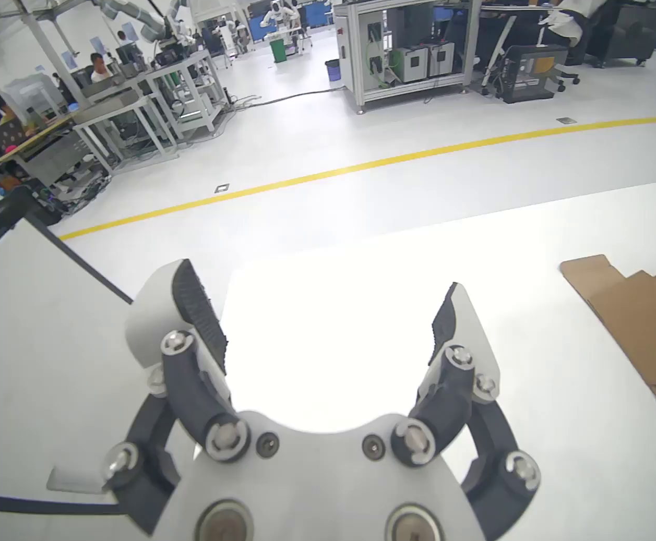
how far away is the point at column 582, row 291 from the camera in this shot
A: 0.55 m
B: 0.19 m
C: 0.33 m
D: 0.12 m
C
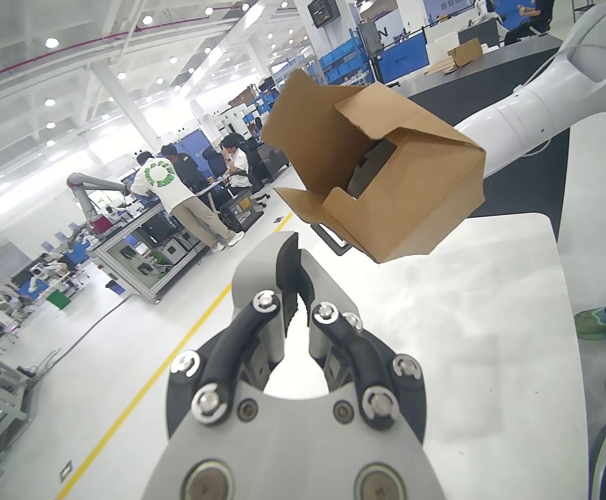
how far away is the point at column 191, row 119 from the camera in this shot
A: 6.65 m
B: 4.29 m
A
